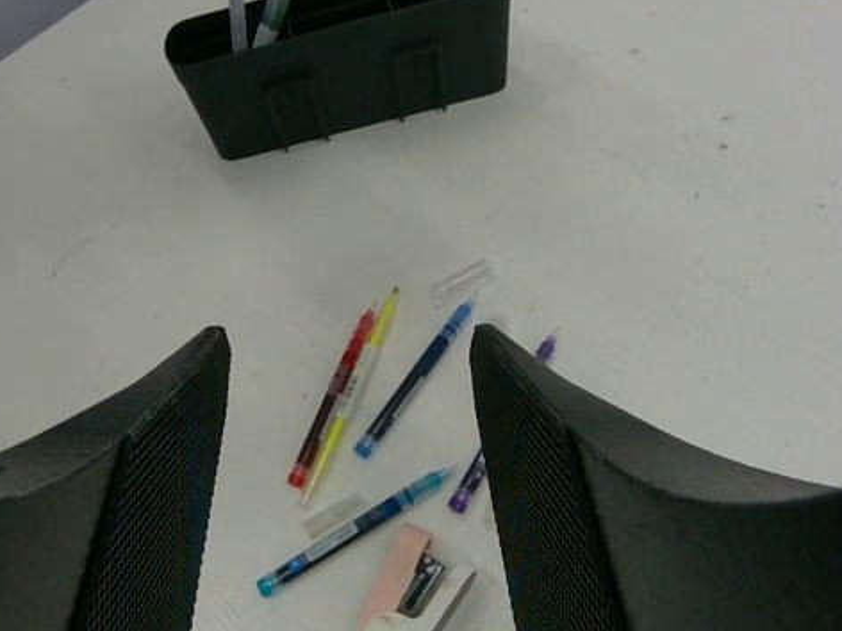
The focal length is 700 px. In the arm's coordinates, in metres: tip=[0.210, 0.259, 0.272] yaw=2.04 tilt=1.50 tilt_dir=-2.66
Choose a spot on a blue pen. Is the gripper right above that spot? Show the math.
Blue pen: pixel (427, 483)
Going straight down, the gripper lands at: (439, 561)
Error right in the image ≈ -0.005 m
Error up in the image ≈ 0.042 m
Image right, in the arm's axes = (cos(yaw), sin(yaw)) = (cos(2.04), sin(2.04)) = (-0.452, 0.892)
Image up, in the arm's axes = (-sin(yaw), cos(yaw)) = (-0.892, -0.452)
Move = error right × image right + error up × image up = -0.005 × (-0.452, 0.892) + 0.042 × (-0.892, -0.452) = (-0.035, -0.023) m
Goal = tip + move = (0.210, 0.259) + (-0.035, -0.023) = (0.175, 0.236) m
Length of the move = √((-0.035)² + (-0.023)²) = 0.042 m
Lined up (within 0.02 m)? 0.042 ≥ 0.02, so no
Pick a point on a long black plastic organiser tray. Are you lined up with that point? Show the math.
Long black plastic organiser tray: pixel (404, 38)
Going straight down, the gripper lands at: (439, 561)
Error right in the image ≈ 0.003 m
Error up in the image ≈ 0.318 m
Image right, in the arm's axes = (cos(yaw), sin(yaw)) = (cos(2.04), sin(2.04)) = (-0.452, 0.892)
Image up, in the arm's axes = (-sin(yaw), cos(yaw)) = (-0.892, -0.452)
Move = error right × image right + error up × image up = 0.003 × (-0.452, 0.892) + 0.318 × (-0.892, -0.452) = (-0.285, -0.141) m
Goal = tip + move = (0.210, 0.259) + (-0.285, -0.141) = (-0.075, 0.118) m
Length of the move = √((-0.285)² + (-0.141)²) = 0.318 m
Lined up (within 0.02 m)? 0.318 ≥ 0.02, so no
